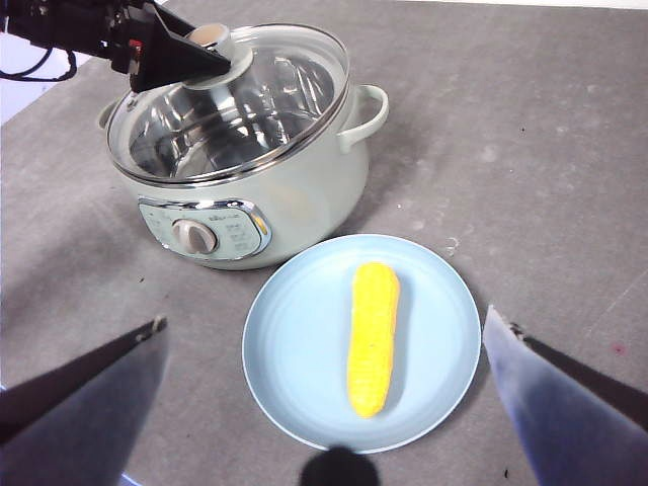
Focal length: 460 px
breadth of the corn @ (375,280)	0.034 m
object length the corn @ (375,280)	0.128 m
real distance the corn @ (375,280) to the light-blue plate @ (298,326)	0.084 m
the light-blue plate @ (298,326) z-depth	0.415 m
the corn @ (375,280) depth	0.391 m
